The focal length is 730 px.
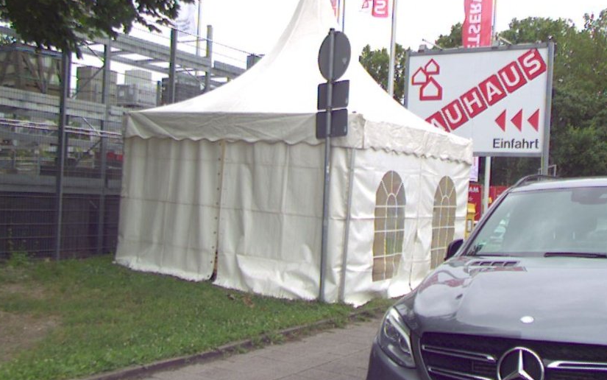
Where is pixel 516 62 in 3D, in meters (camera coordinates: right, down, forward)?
(5.77, -3.30, 19.94)

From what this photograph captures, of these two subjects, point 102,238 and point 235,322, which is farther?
point 102,238

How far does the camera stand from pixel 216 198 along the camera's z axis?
10228 mm

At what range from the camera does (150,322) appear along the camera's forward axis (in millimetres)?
6966

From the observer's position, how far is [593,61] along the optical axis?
64.5 m

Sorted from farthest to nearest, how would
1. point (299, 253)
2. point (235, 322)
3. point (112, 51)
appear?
1. point (112, 51)
2. point (299, 253)
3. point (235, 322)

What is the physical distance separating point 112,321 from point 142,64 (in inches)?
353

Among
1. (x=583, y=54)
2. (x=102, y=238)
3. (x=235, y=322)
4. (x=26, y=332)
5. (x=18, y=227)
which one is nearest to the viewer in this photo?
(x=26, y=332)

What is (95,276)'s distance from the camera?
961 cm

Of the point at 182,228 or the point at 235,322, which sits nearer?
the point at 235,322

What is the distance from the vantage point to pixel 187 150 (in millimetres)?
10518

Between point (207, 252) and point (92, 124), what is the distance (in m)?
3.27

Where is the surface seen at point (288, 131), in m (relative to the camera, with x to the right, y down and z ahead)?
(-0.21, -0.73, 9.52)

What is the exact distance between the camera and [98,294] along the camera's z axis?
27.8 ft

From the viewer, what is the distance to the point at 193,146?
10.5 meters

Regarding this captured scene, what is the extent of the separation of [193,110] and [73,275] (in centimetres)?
276

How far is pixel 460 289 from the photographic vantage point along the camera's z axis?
3652mm

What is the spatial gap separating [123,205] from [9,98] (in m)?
2.34

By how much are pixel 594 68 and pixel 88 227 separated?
5861 centimetres

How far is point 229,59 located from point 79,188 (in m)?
4.44

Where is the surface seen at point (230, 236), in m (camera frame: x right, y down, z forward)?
(-1.00, 0.62, 10.01)

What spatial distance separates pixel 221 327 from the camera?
23.2 ft

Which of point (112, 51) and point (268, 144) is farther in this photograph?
point (112, 51)
